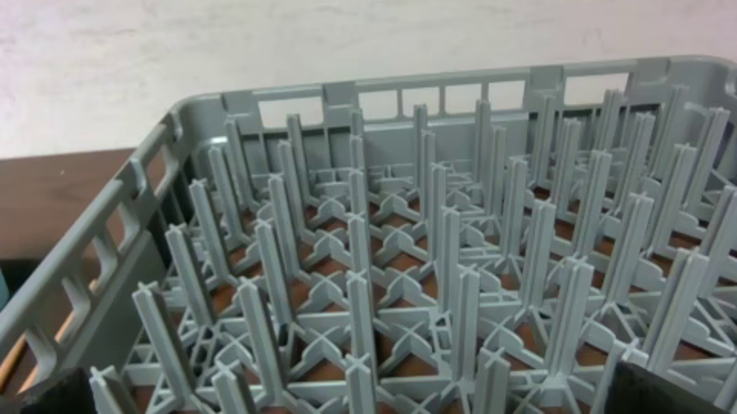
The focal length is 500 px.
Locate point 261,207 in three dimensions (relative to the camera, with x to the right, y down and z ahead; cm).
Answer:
(-9.8, 0.1, 45.3)

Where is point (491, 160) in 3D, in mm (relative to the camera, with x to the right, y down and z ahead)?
(106, -40, 439)

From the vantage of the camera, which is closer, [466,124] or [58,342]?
[58,342]

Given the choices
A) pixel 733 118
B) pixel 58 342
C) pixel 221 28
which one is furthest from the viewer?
pixel 221 28

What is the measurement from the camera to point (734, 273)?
330mm

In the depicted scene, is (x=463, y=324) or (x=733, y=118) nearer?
(x=463, y=324)

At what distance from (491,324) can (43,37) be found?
56.3 cm

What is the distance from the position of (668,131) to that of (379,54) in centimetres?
30.1

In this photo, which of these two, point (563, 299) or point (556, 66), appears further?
point (556, 66)

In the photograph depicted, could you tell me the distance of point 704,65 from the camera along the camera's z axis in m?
0.451

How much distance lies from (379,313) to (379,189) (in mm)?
164

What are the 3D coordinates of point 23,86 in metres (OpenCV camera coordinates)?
(-0.404, -0.141, 0.572)

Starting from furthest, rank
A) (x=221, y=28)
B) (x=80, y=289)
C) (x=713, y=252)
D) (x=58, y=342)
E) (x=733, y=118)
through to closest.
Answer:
(x=221, y=28) > (x=733, y=118) > (x=713, y=252) > (x=80, y=289) > (x=58, y=342)

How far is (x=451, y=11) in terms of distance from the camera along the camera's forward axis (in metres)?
0.552

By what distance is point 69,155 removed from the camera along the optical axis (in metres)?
0.607

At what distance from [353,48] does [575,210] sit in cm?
30.1

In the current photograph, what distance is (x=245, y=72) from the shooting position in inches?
22.66

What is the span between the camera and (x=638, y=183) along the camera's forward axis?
1.348ft

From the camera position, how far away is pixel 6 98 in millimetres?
579

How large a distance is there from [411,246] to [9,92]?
522mm

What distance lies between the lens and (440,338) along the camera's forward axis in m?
0.301

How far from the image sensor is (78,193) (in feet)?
1.706

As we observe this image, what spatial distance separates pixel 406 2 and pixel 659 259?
360 millimetres
